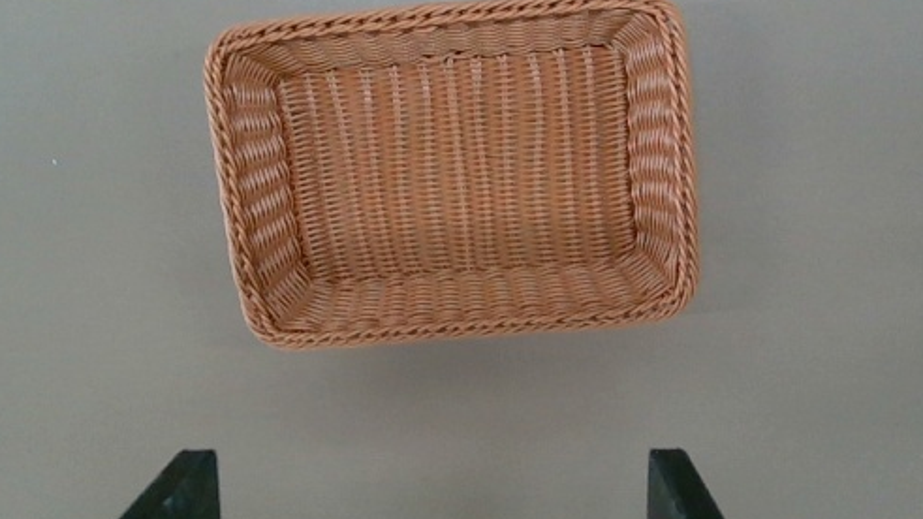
- Q: how far are the fingertips from the brown basket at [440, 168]? Tell me briefly.
- Around 0.426 meters, I'd say.
